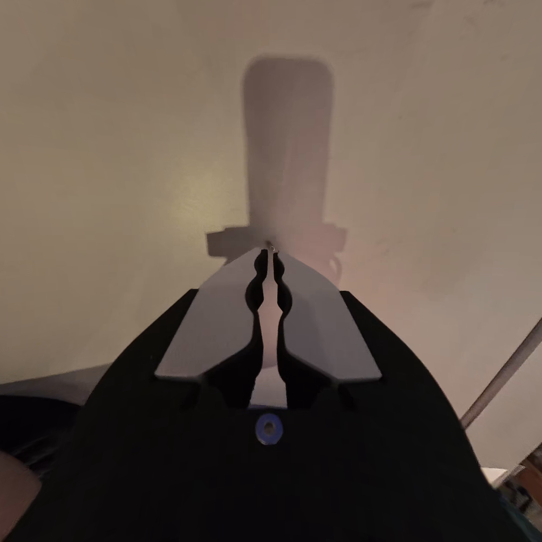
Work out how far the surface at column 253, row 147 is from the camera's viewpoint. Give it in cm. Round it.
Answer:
Looks like 13 centimeters.
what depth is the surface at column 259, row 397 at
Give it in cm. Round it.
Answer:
It's 22 centimeters away.
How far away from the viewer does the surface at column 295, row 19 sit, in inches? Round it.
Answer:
4 inches or so.
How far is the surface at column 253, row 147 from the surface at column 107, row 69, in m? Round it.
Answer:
Estimated: 0.08 meters.
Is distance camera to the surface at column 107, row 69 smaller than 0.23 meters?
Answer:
Yep.
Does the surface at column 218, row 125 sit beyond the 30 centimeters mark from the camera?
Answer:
Nope.
